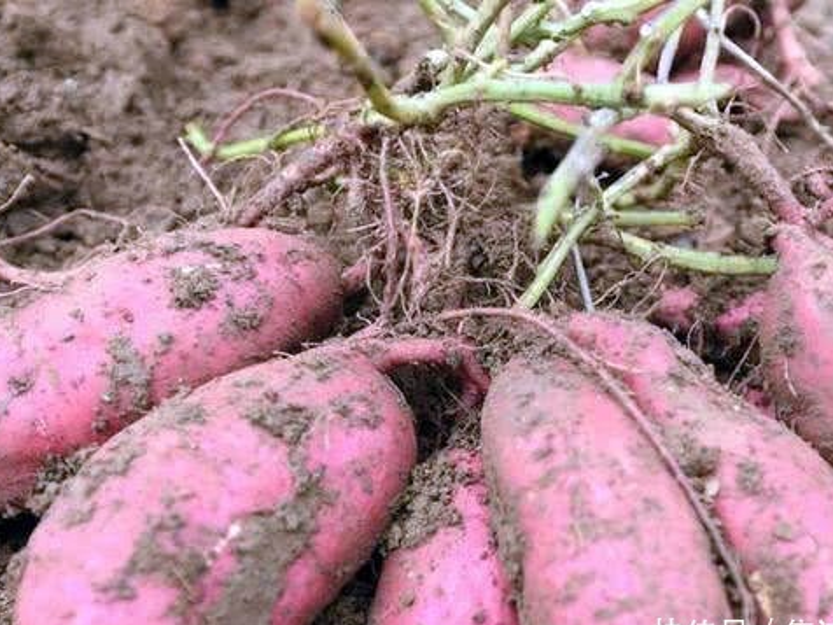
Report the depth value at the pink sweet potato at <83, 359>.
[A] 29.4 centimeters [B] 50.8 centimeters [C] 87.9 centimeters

[B] 50.8 centimeters

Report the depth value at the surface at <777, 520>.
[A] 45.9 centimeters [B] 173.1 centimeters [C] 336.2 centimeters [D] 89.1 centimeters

[A] 45.9 centimeters

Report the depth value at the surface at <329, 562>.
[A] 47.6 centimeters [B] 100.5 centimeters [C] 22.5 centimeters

[A] 47.6 centimeters

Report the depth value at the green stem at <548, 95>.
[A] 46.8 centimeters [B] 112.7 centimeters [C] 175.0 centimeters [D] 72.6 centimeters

[A] 46.8 centimeters

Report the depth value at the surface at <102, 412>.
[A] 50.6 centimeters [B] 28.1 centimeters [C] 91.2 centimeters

[A] 50.6 centimeters

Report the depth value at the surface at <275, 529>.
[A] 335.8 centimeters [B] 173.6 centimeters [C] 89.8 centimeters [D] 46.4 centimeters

[D] 46.4 centimeters

